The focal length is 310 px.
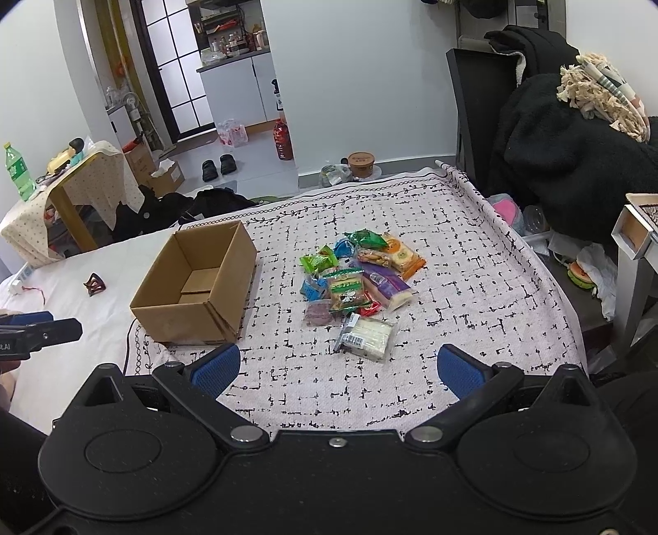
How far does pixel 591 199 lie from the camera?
1.112ft

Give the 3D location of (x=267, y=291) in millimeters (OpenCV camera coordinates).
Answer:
(-119, 36, 511)

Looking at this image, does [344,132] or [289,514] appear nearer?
[289,514]

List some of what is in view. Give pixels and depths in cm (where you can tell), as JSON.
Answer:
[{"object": "chair", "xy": [477, 113], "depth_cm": 49.5}, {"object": "clear white pack", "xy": [365, 338]}]

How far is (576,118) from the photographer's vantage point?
35.5cm

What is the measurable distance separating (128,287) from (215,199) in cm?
80.8

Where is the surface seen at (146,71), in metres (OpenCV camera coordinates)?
(-1.997, -2.070, 2.220)

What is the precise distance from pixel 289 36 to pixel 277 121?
69.5 centimetres

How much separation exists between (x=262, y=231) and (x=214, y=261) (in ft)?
0.43

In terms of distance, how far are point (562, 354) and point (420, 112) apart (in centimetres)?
146.2

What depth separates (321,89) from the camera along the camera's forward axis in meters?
1.33

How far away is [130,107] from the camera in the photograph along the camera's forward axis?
221.4cm

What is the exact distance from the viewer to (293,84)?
4.293ft

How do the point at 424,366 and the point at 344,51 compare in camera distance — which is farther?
the point at 344,51

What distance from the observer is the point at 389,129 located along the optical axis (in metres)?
1.49

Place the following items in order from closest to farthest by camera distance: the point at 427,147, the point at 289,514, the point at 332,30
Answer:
the point at 289,514 < the point at 332,30 < the point at 427,147

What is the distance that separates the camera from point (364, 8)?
102.7 centimetres

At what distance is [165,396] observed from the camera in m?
0.07
